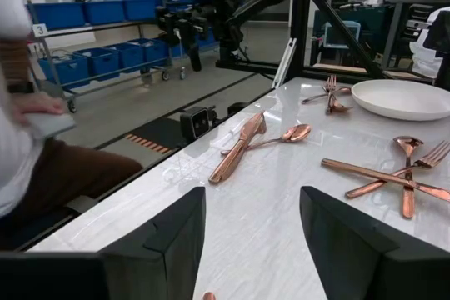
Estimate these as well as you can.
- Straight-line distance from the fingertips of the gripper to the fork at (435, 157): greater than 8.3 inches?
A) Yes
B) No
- A
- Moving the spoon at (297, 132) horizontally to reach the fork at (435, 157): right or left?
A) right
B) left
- A
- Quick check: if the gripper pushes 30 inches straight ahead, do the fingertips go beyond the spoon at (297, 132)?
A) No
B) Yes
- B
